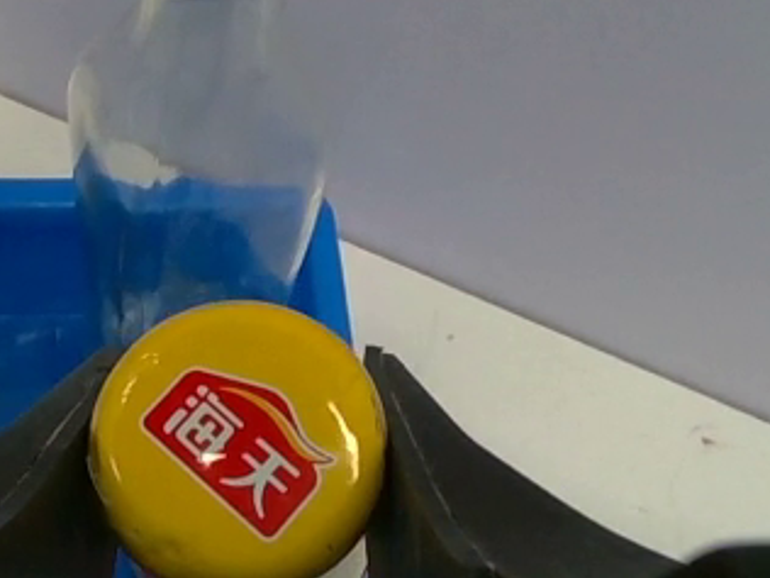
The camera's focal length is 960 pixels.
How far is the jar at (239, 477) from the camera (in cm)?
10.6
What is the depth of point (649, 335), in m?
0.42
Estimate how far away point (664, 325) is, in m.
0.41
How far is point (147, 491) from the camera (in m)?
0.10
